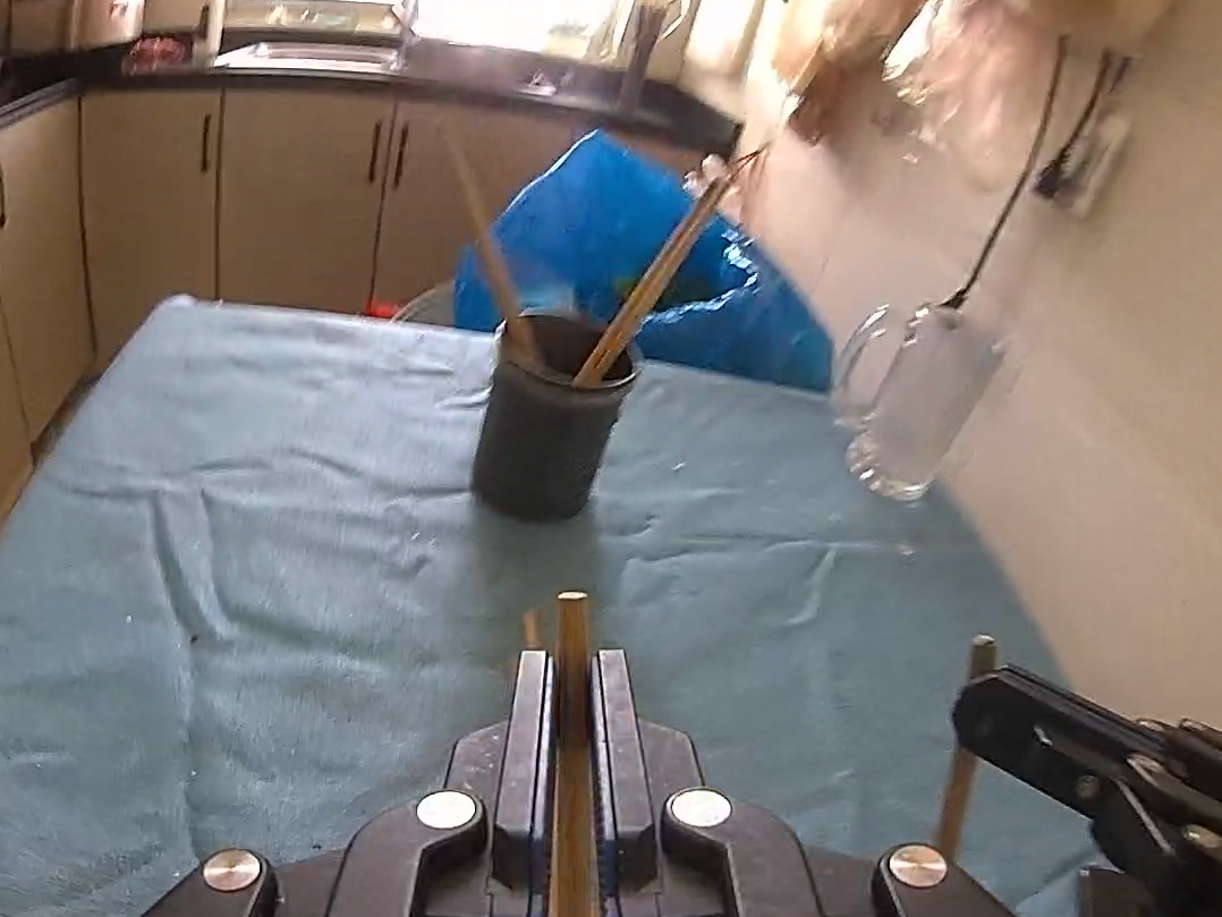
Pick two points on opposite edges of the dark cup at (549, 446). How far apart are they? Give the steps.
Physical size ≈ 12.3 cm
Edges: (536, 520), (573, 316)
Apparent size = √((573 - 536)² + (520 - 316)²) = 207 px
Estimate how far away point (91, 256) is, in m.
1.259
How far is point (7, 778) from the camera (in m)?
0.201
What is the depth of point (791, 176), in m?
1.097
